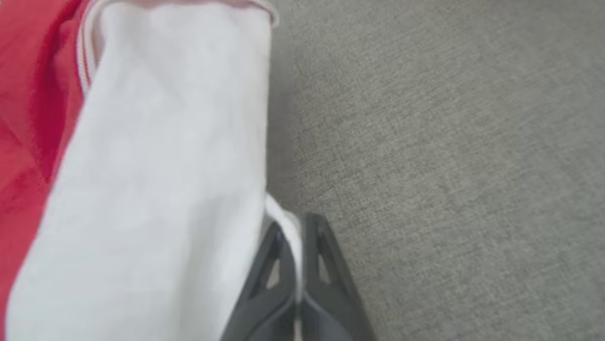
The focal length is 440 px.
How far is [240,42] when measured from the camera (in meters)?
0.13

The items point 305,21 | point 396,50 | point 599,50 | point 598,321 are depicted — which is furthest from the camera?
point 305,21

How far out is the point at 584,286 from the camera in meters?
0.10

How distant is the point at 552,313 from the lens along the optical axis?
0.321 feet

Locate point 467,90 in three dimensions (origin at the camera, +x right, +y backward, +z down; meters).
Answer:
(0.049, -0.132, -0.024)

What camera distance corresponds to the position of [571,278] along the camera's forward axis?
3.93 inches

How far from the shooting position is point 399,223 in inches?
4.70

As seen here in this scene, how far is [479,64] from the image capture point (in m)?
0.14

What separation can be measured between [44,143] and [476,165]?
0.15 metres

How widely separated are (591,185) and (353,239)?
0.06 metres

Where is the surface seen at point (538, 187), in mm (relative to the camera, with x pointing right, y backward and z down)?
(60, -112, 4)

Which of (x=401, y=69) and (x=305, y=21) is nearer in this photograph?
(x=401, y=69)

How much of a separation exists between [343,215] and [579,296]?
2.36 inches

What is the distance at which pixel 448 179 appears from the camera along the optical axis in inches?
4.75

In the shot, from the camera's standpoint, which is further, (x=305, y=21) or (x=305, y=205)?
(x=305, y=21)

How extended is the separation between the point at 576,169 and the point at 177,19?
0.12m

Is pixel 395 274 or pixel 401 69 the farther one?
pixel 401 69

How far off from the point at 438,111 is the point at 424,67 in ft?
0.06

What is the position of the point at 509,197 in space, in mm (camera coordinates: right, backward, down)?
(53, -113, 7)

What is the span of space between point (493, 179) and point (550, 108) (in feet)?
0.09

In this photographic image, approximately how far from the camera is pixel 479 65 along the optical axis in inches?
5.32

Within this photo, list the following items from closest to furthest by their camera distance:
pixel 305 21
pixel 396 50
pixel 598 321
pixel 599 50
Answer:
1. pixel 598 321
2. pixel 599 50
3. pixel 396 50
4. pixel 305 21

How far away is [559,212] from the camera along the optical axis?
0.11 m
